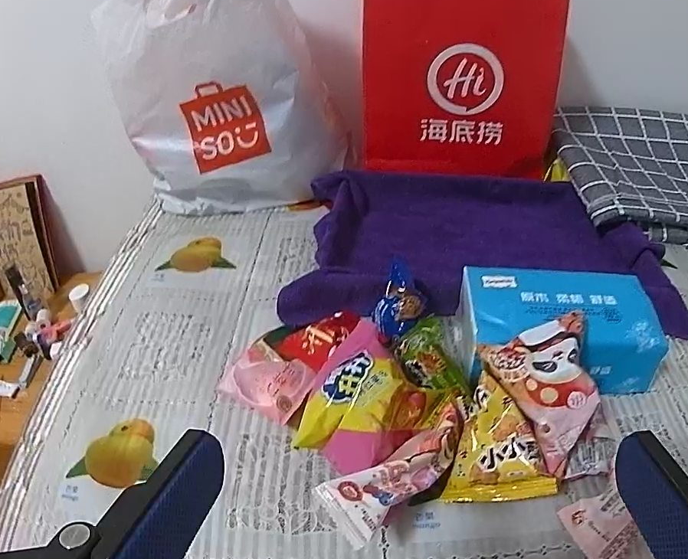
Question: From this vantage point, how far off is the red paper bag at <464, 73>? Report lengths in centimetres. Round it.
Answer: 47 cm.

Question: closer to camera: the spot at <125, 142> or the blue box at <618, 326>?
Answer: The blue box at <618, 326>.

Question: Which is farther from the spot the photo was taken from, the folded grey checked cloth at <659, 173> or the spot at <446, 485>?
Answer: The folded grey checked cloth at <659, 173>.

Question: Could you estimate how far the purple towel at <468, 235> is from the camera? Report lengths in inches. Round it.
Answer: 20 in.

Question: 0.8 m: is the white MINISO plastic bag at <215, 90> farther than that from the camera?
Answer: No.

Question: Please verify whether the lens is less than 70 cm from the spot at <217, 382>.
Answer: Yes.

